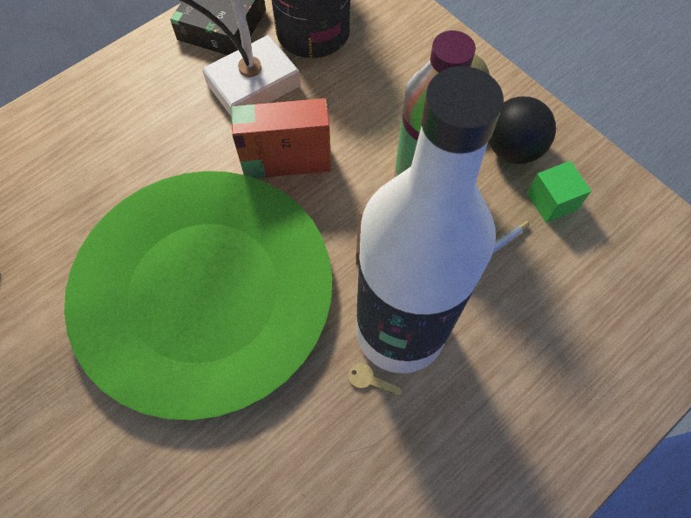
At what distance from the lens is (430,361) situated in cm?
48.5

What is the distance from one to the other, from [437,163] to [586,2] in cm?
186.7

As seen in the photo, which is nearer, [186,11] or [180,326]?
[180,326]

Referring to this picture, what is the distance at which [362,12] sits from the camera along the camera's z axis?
2.148ft

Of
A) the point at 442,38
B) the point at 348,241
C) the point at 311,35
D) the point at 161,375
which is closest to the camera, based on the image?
the point at 442,38

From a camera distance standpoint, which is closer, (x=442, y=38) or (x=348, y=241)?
(x=442, y=38)

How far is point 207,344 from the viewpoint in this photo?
1.638 feet

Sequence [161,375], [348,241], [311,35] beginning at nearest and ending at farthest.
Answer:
1. [161,375]
2. [348,241]
3. [311,35]

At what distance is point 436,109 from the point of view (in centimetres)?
23.1

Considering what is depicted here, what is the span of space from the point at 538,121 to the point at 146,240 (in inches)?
14.22

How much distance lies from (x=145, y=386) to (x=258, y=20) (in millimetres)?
400

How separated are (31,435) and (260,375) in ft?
0.61

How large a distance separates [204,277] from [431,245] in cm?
27.9

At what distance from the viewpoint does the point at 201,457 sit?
46.7 cm

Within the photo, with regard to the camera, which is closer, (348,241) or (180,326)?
(180,326)

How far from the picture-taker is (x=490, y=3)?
5.976 ft

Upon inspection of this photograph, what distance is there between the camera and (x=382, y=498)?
45.4 cm

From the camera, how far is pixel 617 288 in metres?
0.52

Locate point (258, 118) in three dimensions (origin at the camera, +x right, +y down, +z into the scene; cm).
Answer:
(-7.4, -11.9, 51.0)

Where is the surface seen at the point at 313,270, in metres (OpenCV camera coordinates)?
(-0.028, 0.010, 0.515)

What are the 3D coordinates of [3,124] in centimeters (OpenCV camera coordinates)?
(-33.8, -13.3, 59.5)

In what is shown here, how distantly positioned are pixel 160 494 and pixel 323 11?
0.45 metres

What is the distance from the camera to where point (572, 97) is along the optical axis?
5.497 ft
